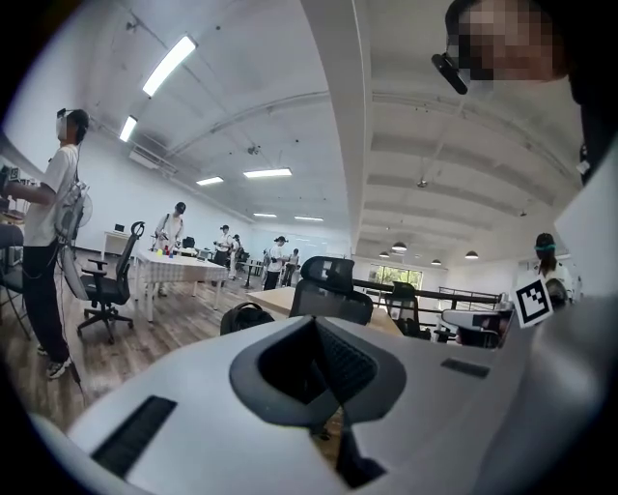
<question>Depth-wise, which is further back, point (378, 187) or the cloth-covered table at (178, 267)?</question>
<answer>point (378, 187)</answer>
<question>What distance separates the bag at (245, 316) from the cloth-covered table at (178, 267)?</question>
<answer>1.5 m</answer>
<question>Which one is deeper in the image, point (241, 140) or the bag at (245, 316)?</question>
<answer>point (241, 140)</answer>
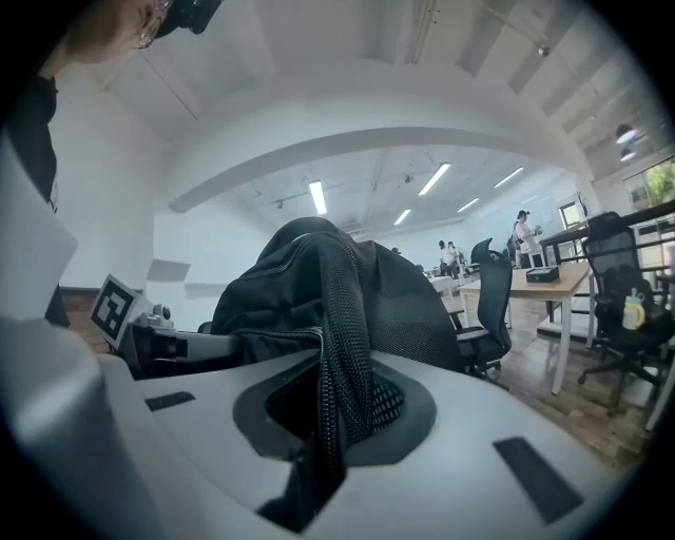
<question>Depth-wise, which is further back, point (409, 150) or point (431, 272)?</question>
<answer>point (431, 272)</answer>
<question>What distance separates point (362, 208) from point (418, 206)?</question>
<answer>3.1 m</answer>
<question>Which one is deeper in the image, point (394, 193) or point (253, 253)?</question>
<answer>point (394, 193)</answer>
